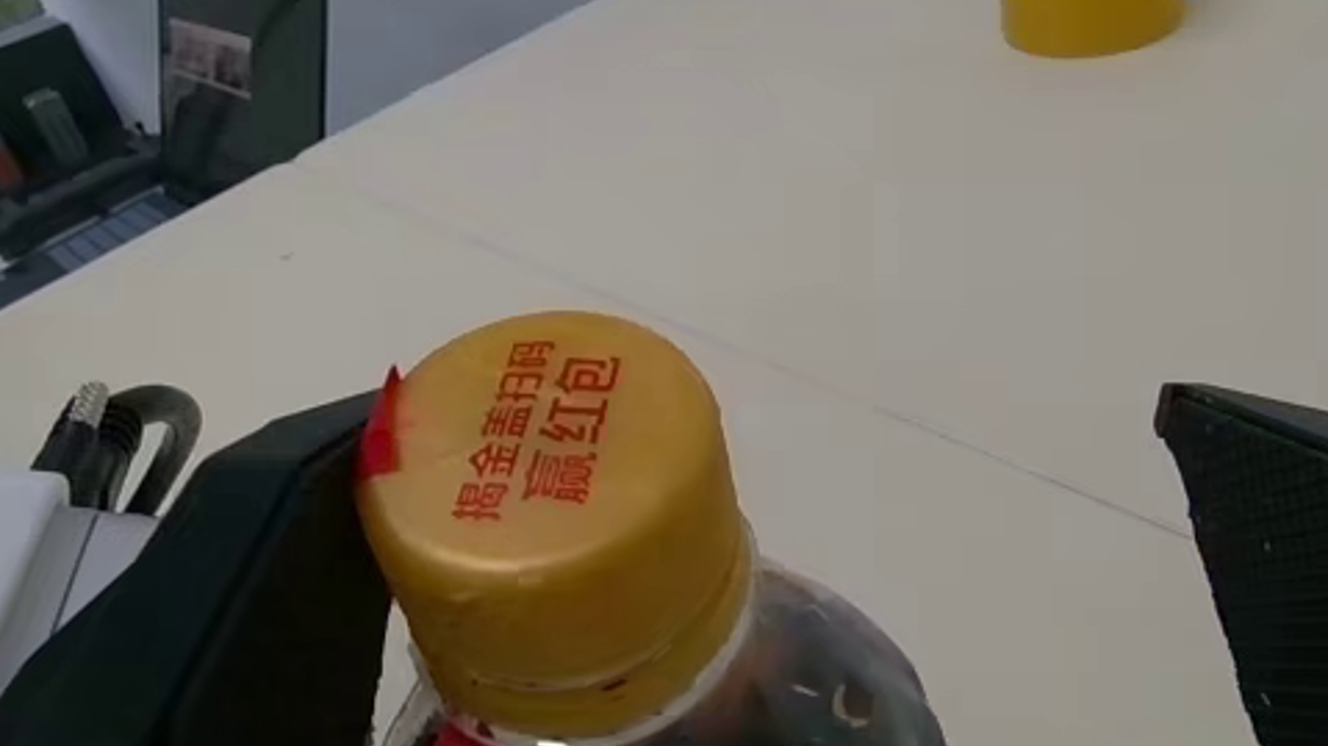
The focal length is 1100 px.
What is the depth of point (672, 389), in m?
0.086
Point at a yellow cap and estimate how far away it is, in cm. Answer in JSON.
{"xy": [544, 489], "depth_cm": 7.8}
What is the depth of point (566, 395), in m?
0.086
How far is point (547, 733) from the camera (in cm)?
8.9
